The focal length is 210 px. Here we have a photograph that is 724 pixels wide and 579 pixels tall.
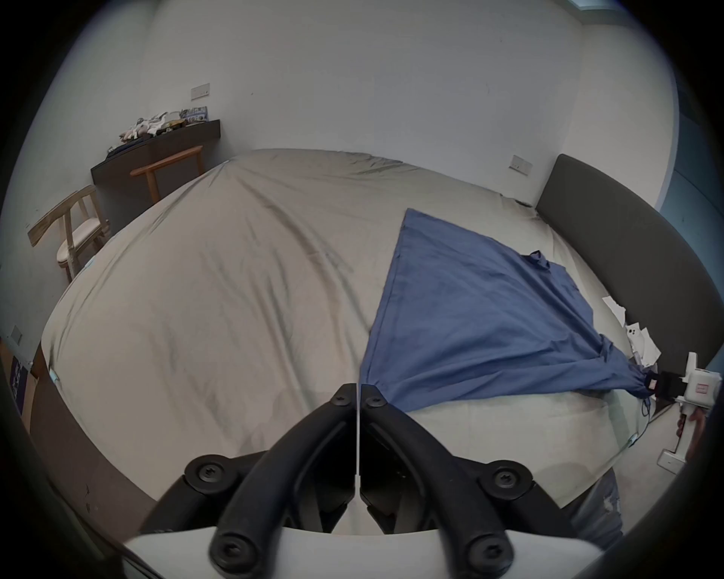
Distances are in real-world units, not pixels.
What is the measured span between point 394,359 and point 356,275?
16.1cm

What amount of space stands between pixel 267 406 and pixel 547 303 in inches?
24.09

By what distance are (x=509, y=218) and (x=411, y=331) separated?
0.89 meters

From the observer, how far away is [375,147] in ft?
3.55

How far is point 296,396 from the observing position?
21.2 cm

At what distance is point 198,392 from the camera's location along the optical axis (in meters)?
0.19

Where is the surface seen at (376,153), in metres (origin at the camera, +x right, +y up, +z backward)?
(0.081, 0.812, -1.110)

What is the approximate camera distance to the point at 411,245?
461mm

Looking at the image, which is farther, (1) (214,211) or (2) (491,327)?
(1) (214,211)

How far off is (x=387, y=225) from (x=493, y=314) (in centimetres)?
31.9

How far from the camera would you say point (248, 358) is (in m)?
0.23

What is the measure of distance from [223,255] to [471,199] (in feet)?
3.26

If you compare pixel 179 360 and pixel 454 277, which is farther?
pixel 454 277

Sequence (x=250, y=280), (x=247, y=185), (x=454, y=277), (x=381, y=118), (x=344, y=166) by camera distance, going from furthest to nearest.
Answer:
(x=381, y=118) > (x=344, y=166) > (x=247, y=185) > (x=454, y=277) > (x=250, y=280)

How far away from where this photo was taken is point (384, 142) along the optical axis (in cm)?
105.5

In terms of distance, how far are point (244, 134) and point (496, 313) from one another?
1.60 metres

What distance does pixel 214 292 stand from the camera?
29.0 centimetres

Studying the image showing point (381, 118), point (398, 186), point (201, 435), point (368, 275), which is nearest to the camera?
point (201, 435)

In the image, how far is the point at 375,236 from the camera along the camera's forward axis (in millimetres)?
468

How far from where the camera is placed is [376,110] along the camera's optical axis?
92.2 centimetres

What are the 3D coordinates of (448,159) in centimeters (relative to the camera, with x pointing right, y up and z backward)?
(51.9, 79.8, -108.0)

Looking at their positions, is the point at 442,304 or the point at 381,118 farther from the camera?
the point at 381,118

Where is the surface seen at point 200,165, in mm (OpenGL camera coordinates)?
(-924, 715, -859)
